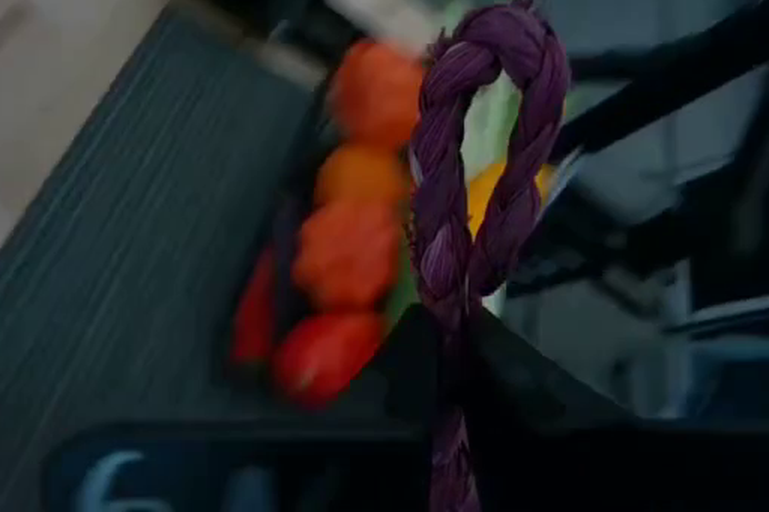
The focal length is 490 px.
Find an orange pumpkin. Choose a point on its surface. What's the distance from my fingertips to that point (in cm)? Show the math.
Where the fingertips would meet: at (445, 331), depth ~ 11.0 cm
Orange pumpkin: at (376, 84), depth ~ 36.1 cm
Forward = object depth - fingertip depth = 36.1 - 11.0 = 25.1 cm
Right of the fingertips ~ -2.8 cm
Down from the fingertips ~ -13.9 cm
Total distance = sqrt(forward**2 + right**2 + down**2) = sqrt(25.1**2 + (-2.8)**2 + (-13.9)**2) = 28.8 cm
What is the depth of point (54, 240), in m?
0.32
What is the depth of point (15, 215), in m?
0.32
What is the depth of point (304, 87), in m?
0.48
